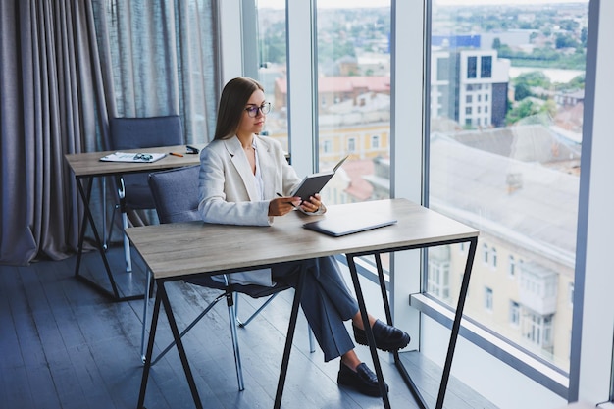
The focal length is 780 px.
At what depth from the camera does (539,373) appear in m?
2.78

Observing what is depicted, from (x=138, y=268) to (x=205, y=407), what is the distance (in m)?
1.99

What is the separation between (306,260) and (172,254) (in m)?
0.44

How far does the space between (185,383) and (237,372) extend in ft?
0.79

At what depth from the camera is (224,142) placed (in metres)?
3.11

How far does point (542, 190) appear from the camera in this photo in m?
2.75

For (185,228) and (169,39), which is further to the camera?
(169,39)

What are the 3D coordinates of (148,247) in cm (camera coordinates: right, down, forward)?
(-54, 15, 266)

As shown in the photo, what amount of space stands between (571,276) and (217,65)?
135 inches

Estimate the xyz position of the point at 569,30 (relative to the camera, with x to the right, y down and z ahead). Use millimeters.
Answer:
(856, -566, 2555)

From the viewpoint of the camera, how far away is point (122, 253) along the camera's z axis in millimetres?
5207

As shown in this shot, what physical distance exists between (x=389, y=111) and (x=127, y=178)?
1.93 m

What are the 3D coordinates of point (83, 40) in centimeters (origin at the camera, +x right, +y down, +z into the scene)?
(-143, -105, 503)

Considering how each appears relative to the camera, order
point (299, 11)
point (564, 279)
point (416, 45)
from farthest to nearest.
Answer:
point (299, 11) > point (416, 45) > point (564, 279)

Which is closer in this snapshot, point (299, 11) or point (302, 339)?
point (302, 339)

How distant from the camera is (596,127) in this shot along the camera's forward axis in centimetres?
238

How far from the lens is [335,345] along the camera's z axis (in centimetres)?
299

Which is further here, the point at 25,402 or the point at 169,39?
the point at 169,39

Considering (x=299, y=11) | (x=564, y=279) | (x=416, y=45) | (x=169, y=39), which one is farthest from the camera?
(x=169, y=39)

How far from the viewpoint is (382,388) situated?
8.95 ft

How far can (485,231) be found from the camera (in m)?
3.11

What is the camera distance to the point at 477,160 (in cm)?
311

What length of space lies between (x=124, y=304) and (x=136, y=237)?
1484mm
